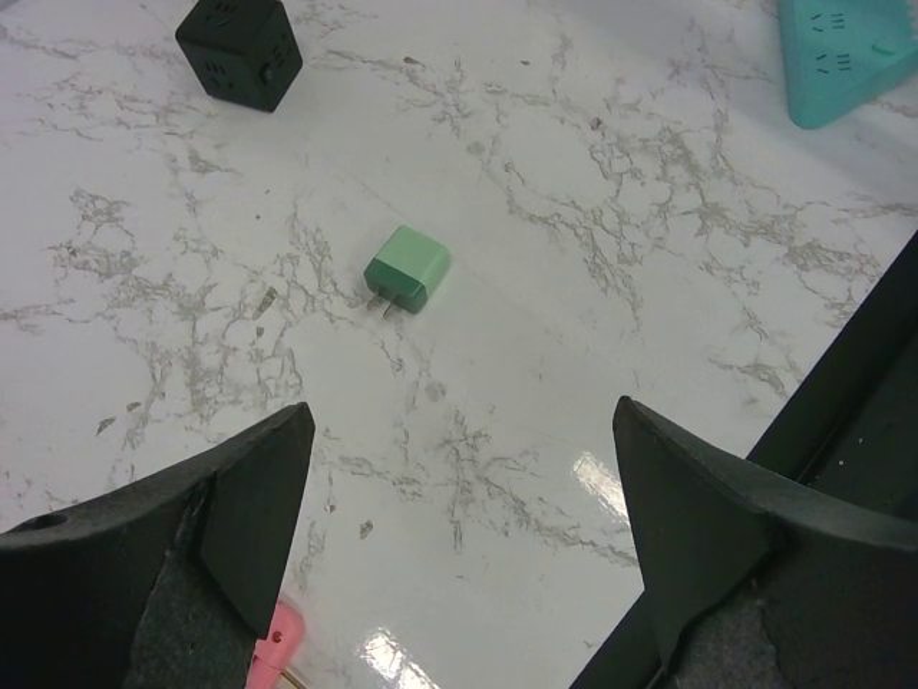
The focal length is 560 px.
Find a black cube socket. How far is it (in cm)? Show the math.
Position in the image: (237, 43)
Edges: (185, 55), (300, 55)
Size in pixels = 300 − 185 = 115 px
True size ≈ 8.5 cm
Depth = focal length × true size / size in pixels = 560 × 8.5 / 115 = 41.4 cm
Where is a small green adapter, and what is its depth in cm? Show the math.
Position in the image: (409, 266)
Edges: (386, 299), (428, 239)
Size in pixels = √((428 − 386)² + (299 − 239)²) = 73 px
True size ≈ 4.8 cm
Depth = focal length × true size / size in pixels = 560 × 4.8 / 73 = 36.8 cm
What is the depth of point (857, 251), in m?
0.389
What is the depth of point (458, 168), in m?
0.422
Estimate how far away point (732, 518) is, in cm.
7.9
